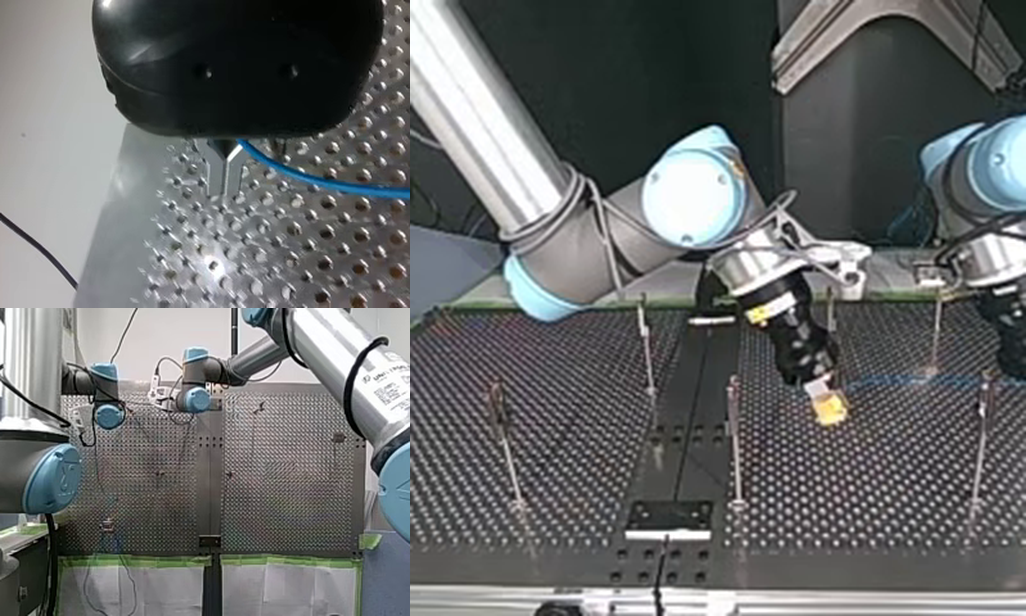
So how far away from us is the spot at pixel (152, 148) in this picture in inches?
approximately 12.7 in

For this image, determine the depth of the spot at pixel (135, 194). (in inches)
approximately 12.1 in

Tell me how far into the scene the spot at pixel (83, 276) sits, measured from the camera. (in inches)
approximately 11.3 in

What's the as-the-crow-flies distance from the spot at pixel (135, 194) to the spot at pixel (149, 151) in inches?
approximately 1.5 in

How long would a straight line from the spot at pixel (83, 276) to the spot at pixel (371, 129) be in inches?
approximately 9.1 in

